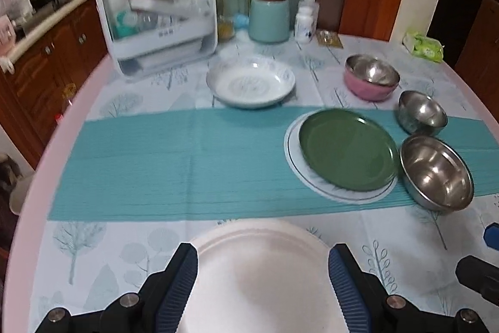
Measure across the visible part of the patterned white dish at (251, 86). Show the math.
Physical size ≈ 17.2 cm
Edge pixels: (210, 90), (294, 74)
Size in the image = √((294 − 210)² + (90 − 74)²) = 86 px
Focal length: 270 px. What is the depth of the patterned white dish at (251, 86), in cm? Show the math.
Distance from the camera = focal length × physical size ÷ size in the image = 270 × 17.2 ÷ 86 = 54.0 cm
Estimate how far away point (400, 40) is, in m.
0.75
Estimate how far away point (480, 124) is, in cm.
52.3
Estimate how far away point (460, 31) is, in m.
1.56
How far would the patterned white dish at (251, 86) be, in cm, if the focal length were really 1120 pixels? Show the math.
Distance from the camera = focal length × physical size ÷ size in the image = 1120 × 17.2 ÷ 86 = 224.0 cm
